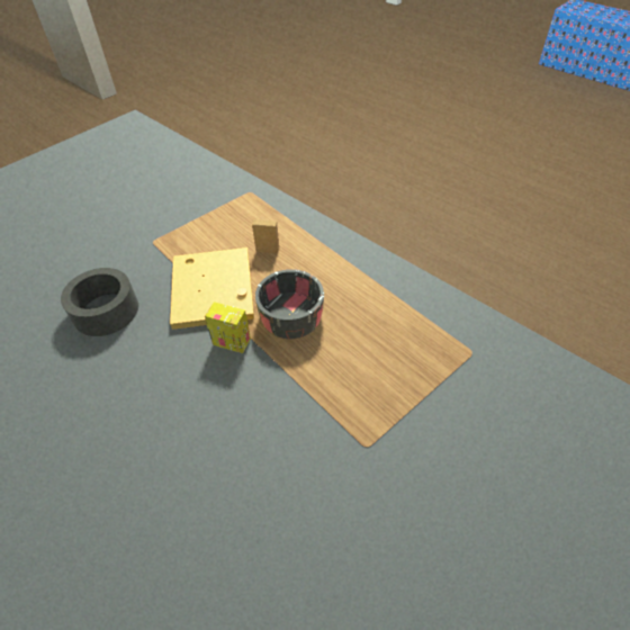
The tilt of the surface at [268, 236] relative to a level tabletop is 90°.
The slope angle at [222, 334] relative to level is 90°.
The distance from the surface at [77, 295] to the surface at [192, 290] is 0.180 meters.
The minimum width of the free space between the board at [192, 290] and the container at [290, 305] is 0.009 meters.
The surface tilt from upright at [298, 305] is 90°.
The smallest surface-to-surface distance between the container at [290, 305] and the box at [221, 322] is 0.023 meters.
